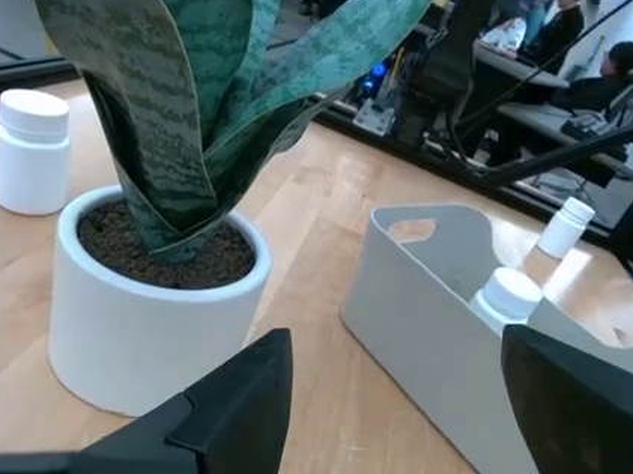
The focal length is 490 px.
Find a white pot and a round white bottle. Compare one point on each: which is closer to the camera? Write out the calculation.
White pot: at (143, 336), depth ~ 20.4 cm
Round white bottle: at (33, 110), depth ~ 29.0 cm
Compare the depths: 20.4 < 29.0
Closer to the camera: white pot
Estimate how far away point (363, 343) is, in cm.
33.4
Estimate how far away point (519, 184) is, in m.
0.785
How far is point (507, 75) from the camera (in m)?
1.189
